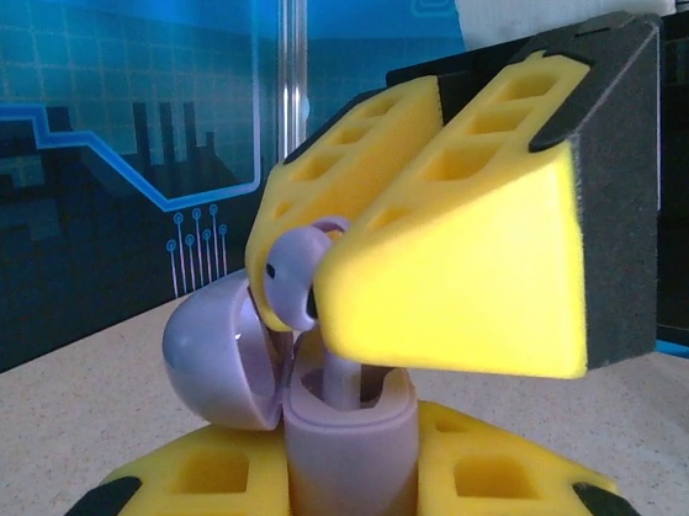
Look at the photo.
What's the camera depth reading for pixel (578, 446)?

18.1 inches.

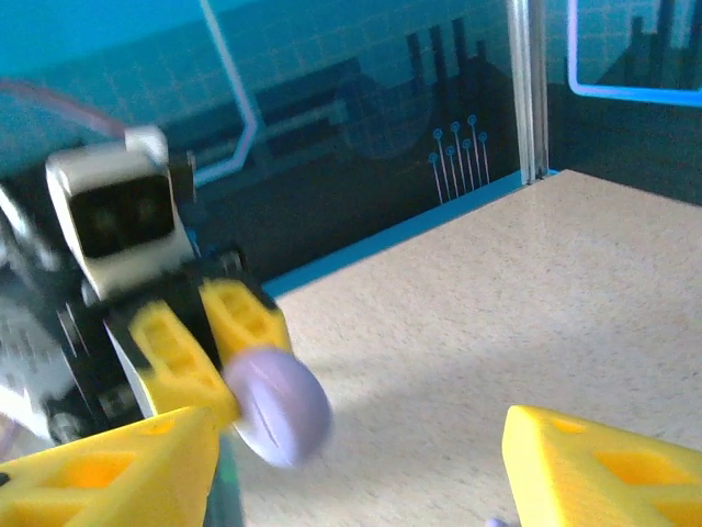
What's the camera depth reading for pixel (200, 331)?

8.4 inches.

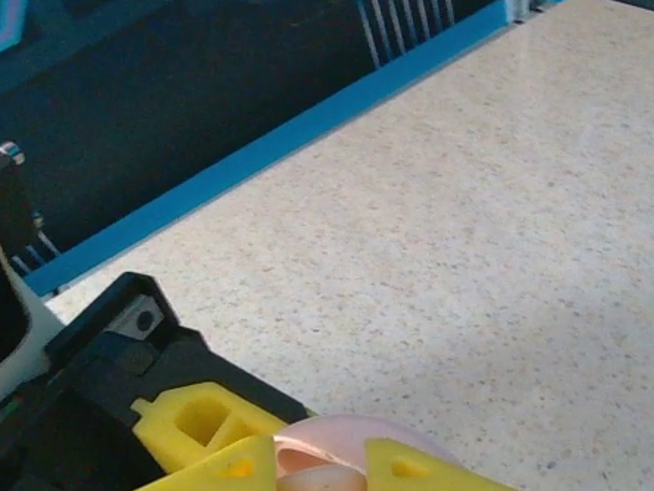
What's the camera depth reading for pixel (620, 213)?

16.8 inches.

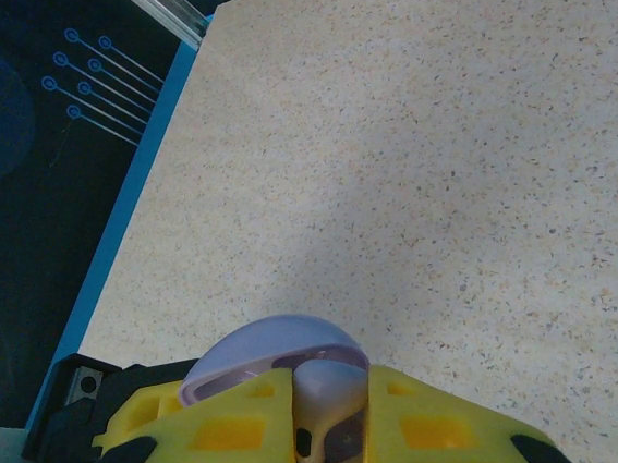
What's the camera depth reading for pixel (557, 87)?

10.9 inches.

